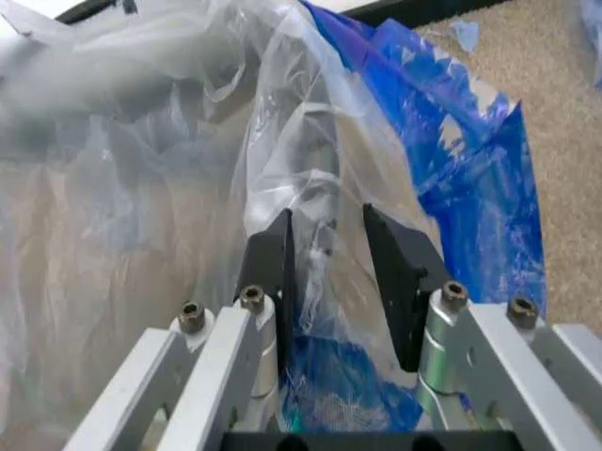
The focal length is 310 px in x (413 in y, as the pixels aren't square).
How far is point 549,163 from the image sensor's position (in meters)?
0.375

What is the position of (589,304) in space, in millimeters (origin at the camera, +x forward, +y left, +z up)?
(313, -304, -59)

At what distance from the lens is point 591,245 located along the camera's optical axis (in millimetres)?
332

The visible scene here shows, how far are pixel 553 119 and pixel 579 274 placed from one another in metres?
0.163

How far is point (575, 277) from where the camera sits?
0.325 metres

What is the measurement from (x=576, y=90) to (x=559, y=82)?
0.021m

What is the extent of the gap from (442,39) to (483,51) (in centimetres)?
6.0

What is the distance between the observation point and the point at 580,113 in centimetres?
38.9

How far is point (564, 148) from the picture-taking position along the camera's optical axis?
0.377 m

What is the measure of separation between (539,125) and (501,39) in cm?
12.9

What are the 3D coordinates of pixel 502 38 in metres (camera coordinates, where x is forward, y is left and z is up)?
(0.459, -0.314, 0.218)

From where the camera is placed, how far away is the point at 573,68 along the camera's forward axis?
16.31 inches

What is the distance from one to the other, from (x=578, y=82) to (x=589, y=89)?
1.5 centimetres

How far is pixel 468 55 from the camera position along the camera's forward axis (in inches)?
18.08

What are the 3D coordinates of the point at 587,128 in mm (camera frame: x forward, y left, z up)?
(381, -367, 96)

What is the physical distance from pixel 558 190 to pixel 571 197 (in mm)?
14

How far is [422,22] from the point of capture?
491mm

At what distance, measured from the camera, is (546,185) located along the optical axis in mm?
367
